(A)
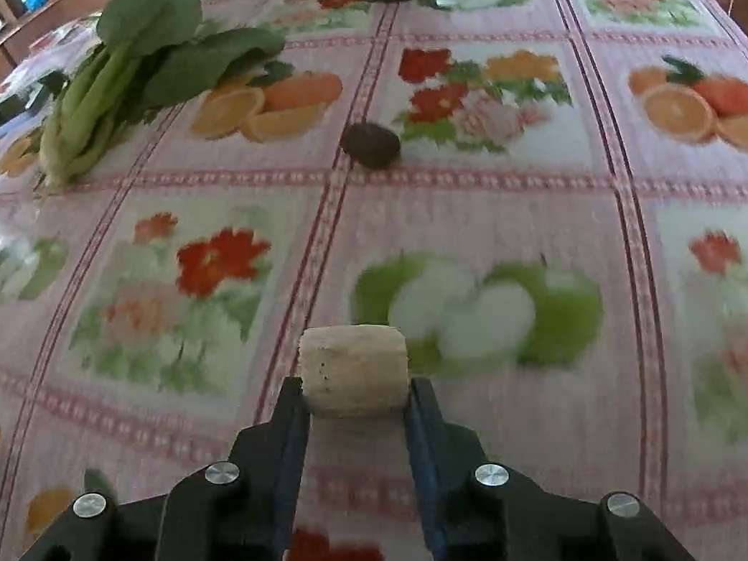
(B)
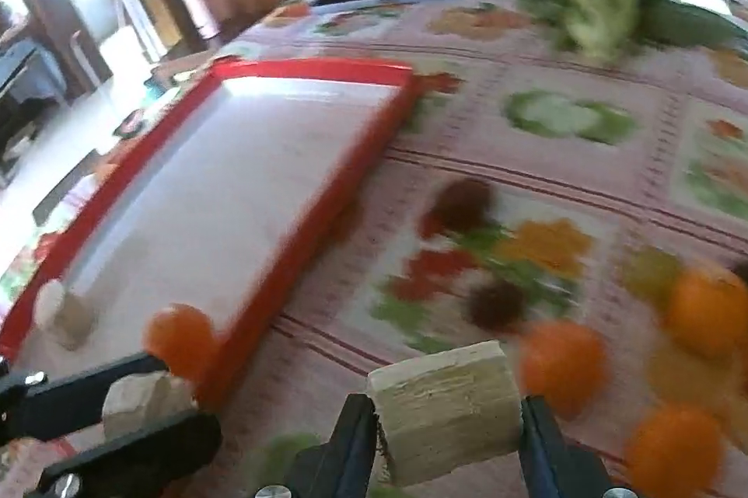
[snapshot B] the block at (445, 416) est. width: 3.4 centimeters.
